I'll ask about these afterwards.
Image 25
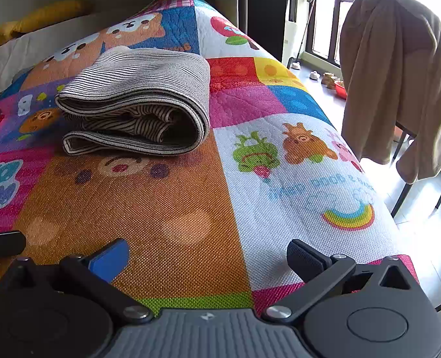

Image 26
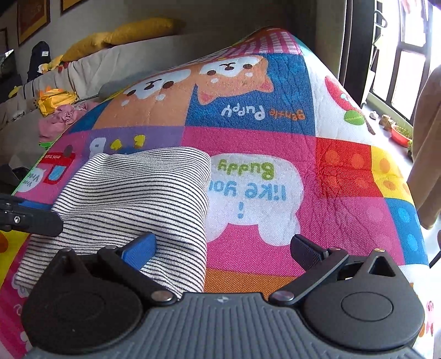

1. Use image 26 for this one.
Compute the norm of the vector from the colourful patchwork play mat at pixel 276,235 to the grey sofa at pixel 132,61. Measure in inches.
42.9
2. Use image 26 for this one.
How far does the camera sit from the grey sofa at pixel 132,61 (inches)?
33.7
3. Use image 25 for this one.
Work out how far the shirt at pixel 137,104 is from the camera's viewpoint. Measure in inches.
7.8
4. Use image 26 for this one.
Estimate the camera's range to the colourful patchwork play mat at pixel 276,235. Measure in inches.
8.4
